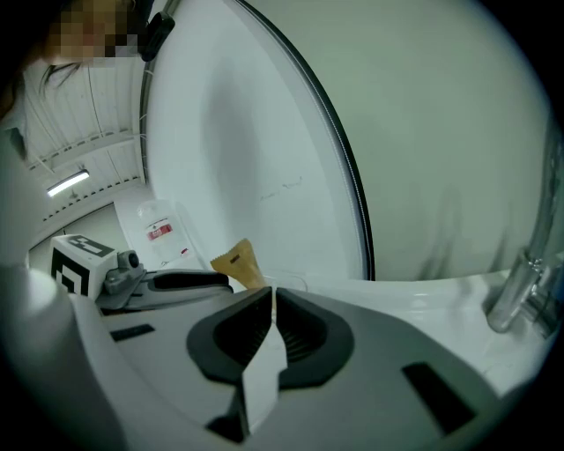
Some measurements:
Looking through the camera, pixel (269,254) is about 338 mm away.
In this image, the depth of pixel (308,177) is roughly 195 mm.
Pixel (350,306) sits 69 mm from the camera.
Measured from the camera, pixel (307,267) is 274 mm away.
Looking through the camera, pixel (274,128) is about 193 mm away.
